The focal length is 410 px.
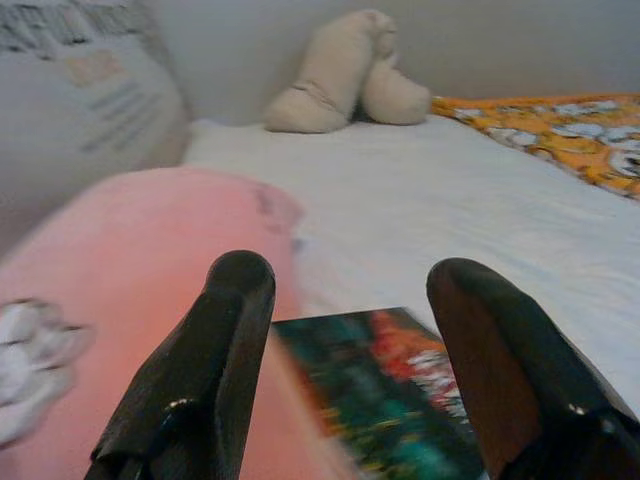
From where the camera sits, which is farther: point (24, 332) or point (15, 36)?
point (15, 36)

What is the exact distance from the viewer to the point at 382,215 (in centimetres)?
65.4

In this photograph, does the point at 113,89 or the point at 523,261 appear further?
the point at 113,89

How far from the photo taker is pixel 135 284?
25.7 cm

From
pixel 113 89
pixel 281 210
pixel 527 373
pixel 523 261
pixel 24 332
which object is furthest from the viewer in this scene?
pixel 113 89

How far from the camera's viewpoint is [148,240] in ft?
0.964

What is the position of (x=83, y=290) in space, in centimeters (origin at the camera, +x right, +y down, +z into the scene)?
(-14.7, 3.0, 24.8)

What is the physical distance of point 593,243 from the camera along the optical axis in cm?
56.8

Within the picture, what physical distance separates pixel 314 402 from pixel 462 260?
0.167 meters

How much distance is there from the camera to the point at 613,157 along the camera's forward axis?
0.840 metres

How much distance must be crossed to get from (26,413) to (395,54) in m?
1.153

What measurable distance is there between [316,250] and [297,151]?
1.453ft

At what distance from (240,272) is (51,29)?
66.3 centimetres

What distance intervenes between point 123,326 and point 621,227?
675mm

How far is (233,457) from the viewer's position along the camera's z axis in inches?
2.83

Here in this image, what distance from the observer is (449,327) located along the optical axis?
0.100 m

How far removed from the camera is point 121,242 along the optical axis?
0.951 feet

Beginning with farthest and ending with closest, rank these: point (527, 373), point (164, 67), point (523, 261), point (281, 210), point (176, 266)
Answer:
point (164, 67) > point (523, 261) > point (281, 210) > point (176, 266) > point (527, 373)

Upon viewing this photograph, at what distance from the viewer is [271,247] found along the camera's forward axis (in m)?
0.336

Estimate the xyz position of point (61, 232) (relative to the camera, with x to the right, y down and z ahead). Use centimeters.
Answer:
(-20.1, -0.7, 31.0)

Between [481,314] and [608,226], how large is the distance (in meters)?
0.660

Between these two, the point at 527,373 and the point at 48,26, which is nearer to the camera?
the point at 527,373

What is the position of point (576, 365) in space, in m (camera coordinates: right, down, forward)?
(0.040, 0.020, 0.064)
